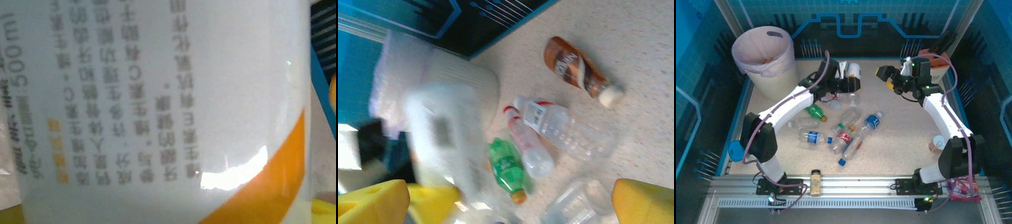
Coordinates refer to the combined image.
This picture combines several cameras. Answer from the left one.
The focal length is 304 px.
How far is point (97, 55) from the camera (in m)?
0.045
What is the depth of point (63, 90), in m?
0.047
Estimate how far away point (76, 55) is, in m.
0.046
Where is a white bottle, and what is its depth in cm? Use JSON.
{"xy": [161, 69], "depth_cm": 4.6}
